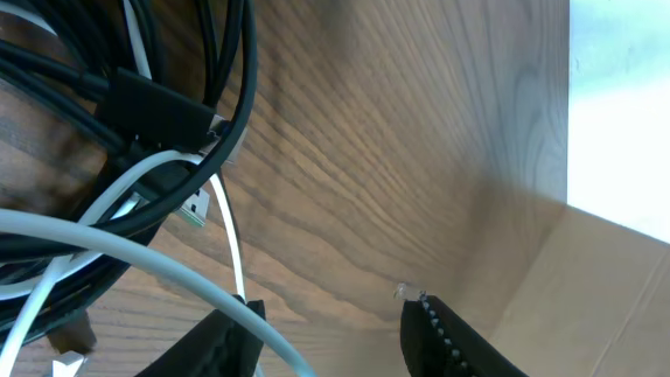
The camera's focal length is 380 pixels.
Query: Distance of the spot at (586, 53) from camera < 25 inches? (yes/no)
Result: yes
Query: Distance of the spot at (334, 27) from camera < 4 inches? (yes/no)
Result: no
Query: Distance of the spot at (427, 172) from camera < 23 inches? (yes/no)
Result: yes
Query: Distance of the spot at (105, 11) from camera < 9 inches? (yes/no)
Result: yes
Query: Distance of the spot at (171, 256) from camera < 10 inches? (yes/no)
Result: yes
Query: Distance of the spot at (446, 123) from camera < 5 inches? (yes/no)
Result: no
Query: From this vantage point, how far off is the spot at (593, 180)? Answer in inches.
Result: 24.5 inches
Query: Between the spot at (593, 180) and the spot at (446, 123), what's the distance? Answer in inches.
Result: 19.5 inches
